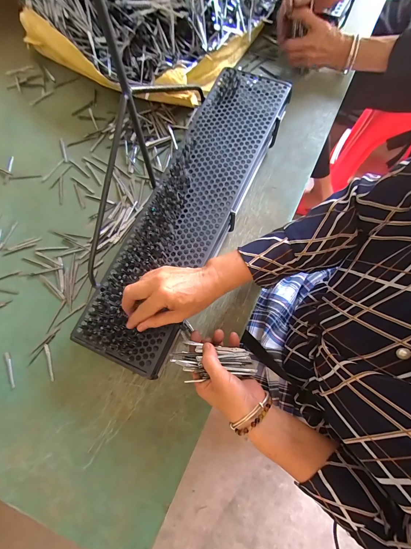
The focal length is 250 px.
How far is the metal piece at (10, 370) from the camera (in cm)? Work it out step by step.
Endpoints: (6, 352), (12, 389)
Actual span: about 6.6 cm
Span in pixels = sqrt((12 - 6)^2 + (389 - 352)^2) = 37 px
Depth = focal length * actual span / span in pixels = 250 * 6.6 / 37 = 44.6 cm
